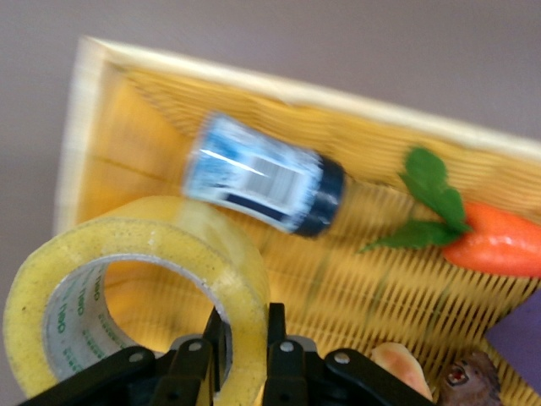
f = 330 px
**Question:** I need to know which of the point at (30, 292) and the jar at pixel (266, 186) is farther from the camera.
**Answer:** jar at pixel (266, 186)

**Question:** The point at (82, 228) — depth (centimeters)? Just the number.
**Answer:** 12.6

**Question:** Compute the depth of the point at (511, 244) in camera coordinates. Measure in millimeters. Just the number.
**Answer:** 191

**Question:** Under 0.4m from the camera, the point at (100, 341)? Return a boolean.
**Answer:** True

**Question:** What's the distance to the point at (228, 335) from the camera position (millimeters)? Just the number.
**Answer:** 135

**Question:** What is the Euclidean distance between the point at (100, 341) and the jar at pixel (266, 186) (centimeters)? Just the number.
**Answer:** 11.8

